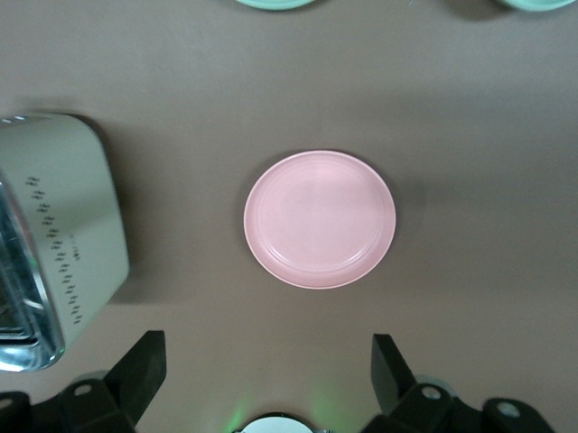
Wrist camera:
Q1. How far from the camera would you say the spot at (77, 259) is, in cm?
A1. Roughly 37.5 cm

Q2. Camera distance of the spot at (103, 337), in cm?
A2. Roughly 57.6 cm

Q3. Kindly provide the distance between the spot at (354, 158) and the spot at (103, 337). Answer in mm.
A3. Roughly 497 mm

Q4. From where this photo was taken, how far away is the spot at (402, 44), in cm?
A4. Roughly 39.7 cm

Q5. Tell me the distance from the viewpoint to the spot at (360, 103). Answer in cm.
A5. Roughly 42.4 cm

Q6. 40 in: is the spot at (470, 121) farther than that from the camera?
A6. No

